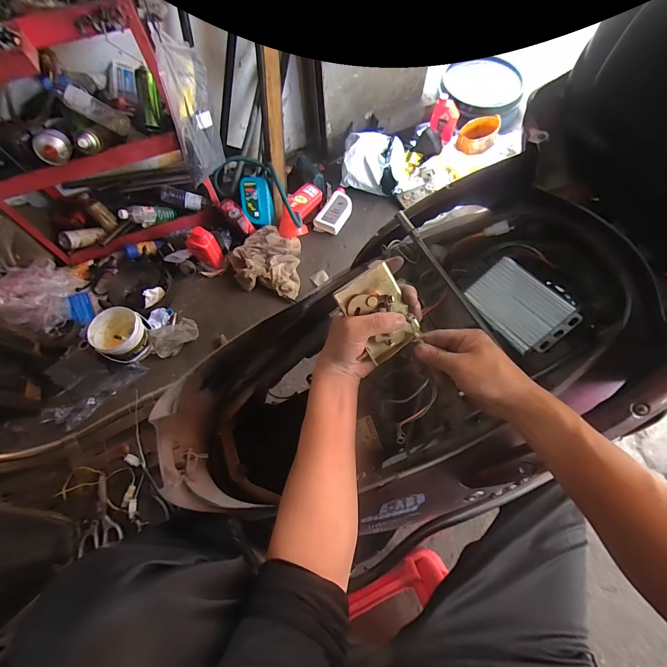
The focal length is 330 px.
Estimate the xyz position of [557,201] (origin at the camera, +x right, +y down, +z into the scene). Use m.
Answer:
(0.299, -0.176, 0.435)

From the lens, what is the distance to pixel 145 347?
1.15 m

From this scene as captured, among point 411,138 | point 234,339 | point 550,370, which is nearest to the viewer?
point 550,370

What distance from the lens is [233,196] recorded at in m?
1.38

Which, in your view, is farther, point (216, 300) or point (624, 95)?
point (216, 300)

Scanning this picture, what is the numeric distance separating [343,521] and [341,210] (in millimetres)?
1301

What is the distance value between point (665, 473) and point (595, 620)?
18.88 inches

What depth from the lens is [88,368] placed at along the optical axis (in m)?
1.14

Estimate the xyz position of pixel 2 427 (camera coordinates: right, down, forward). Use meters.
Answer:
(-1.028, 0.291, 1.017)

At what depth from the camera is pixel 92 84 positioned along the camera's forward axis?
106.9 centimetres

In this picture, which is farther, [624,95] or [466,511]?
[466,511]

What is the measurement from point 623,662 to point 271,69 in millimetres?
1953

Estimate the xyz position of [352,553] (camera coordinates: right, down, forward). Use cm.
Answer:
(1.9, 23.0, 34.1)

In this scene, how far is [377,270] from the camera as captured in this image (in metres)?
0.36

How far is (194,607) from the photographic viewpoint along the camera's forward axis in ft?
0.81

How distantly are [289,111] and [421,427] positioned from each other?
4.996 feet

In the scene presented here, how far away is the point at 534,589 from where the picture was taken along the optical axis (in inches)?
17.96

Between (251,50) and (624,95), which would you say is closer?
(624,95)

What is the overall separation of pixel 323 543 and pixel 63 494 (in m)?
0.72

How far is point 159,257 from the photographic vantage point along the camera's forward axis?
4.354 feet

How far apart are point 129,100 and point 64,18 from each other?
0.24m

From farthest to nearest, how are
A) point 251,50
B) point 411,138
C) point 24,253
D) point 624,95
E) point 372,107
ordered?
point 411,138 > point 372,107 > point 251,50 > point 24,253 > point 624,95

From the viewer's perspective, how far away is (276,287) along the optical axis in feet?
4.17
